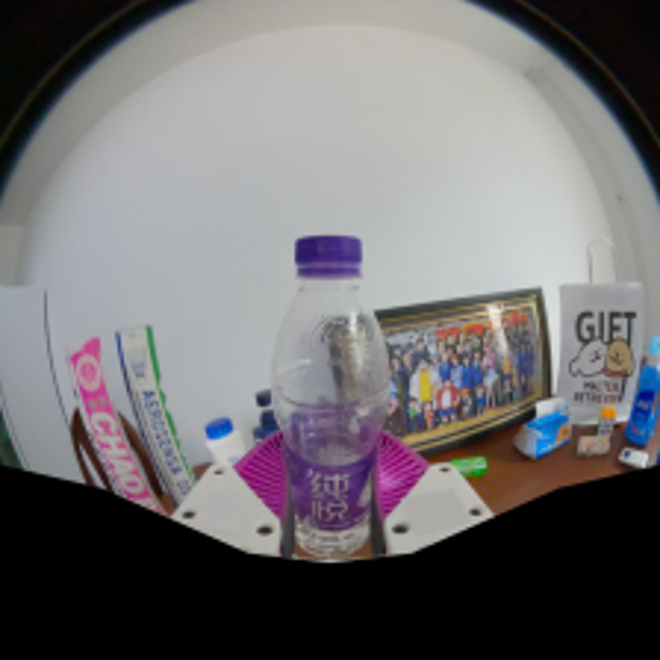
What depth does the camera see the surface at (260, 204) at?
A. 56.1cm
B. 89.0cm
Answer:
A. 56.1cm
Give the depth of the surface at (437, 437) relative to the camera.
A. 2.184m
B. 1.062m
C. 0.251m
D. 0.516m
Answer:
D. 0.516m
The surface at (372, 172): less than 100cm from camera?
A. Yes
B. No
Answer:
A. Yes
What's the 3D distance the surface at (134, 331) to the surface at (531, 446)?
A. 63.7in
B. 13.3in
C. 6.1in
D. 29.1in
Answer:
D. 29.1in
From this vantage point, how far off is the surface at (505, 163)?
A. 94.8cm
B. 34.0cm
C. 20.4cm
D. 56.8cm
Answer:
D. 56.8cm
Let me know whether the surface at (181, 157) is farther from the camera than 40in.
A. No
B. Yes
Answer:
A. No
